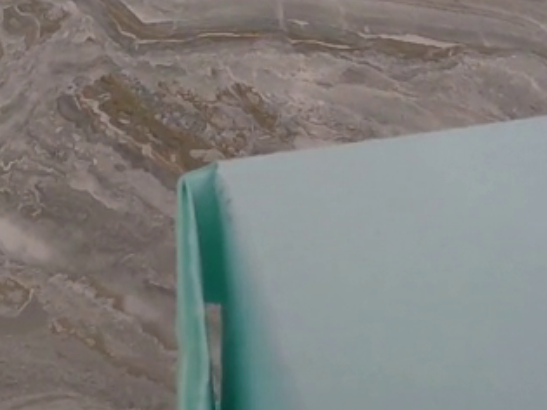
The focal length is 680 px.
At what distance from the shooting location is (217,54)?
0.355 meters

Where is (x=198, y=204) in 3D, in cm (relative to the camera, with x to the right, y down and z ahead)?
(-1.2, 0.0, 11.3)

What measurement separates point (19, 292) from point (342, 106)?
193 mm

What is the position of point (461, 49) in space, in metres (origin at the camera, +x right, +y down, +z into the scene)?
(0.113, -0.093, 0.427)

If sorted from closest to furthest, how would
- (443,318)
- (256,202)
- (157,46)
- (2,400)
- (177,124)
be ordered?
(443,318) → (256,202) → (2,400) → (177,124) → (157,46)

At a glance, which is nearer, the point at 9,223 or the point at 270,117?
the point at 9,223

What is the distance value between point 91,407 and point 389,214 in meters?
0.176

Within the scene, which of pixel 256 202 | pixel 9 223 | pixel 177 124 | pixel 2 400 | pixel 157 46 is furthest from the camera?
pixel 157 46

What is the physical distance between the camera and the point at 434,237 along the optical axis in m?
0.098

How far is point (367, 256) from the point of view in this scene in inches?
3.75

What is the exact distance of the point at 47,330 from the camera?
249 millimetres

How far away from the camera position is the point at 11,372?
23.6 centimetres

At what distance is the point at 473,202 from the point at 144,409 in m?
0.178

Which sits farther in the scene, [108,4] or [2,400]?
[108,4]

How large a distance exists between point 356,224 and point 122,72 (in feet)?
0.823

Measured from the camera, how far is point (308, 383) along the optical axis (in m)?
0.078

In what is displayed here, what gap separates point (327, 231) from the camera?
0.100 m

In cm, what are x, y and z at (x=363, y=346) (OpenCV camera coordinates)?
(1.1, 1.7, 8.2)

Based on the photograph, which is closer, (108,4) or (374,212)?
(374,212)

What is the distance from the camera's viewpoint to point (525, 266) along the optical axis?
93 millimetres

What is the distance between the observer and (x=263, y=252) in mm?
97

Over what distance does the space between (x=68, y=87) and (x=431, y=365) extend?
0.880 ft

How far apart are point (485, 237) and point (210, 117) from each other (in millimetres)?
245
